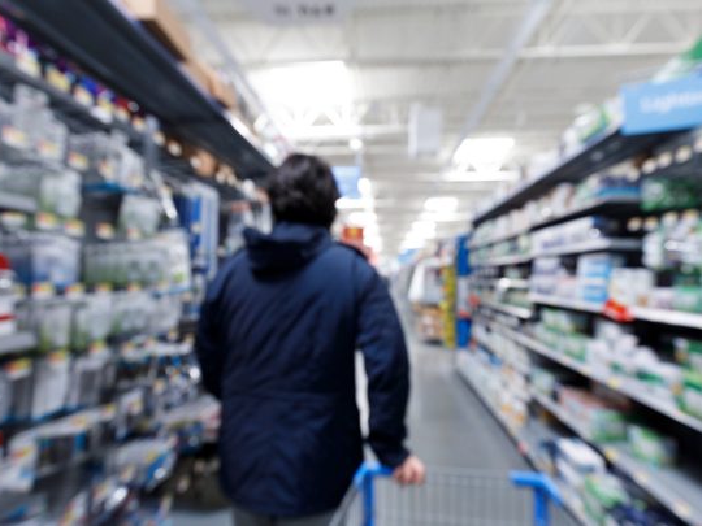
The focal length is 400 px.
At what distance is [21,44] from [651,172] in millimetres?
3178

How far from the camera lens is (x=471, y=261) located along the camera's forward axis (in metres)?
6.72

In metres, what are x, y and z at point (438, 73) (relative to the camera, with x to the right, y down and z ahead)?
(1.57, -3.38, 7.07)

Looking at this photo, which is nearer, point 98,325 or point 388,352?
point 388,352

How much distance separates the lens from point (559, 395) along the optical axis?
118 inches

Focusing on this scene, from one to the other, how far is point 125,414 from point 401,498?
168cm

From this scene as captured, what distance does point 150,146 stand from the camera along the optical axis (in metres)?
2.22

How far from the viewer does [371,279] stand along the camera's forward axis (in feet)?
4.50

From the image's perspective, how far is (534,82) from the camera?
7121 mm

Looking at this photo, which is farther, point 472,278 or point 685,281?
point 472,278

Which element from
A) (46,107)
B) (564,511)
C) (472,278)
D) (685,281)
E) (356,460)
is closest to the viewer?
(564,511)

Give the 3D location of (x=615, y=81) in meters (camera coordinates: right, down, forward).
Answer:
(4.71, -3.23, 6.93)

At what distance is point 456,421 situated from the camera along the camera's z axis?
14.6 ft

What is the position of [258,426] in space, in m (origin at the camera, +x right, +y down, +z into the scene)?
(-0.30, 0.53, 1.30)

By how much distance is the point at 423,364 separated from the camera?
7889 millimetres

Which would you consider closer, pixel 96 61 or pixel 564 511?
pixel 564 511

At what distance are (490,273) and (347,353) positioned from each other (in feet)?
15.2

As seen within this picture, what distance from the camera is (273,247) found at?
1.30 metres

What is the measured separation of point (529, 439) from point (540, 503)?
2.31 m

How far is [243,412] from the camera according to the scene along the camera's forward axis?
4.37 ft

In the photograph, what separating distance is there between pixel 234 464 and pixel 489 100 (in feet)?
23.6

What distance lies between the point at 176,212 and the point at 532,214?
3.06m

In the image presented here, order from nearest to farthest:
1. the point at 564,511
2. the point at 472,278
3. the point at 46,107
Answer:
the point at 564,511 < the point at 46,107 < the point at 472,278
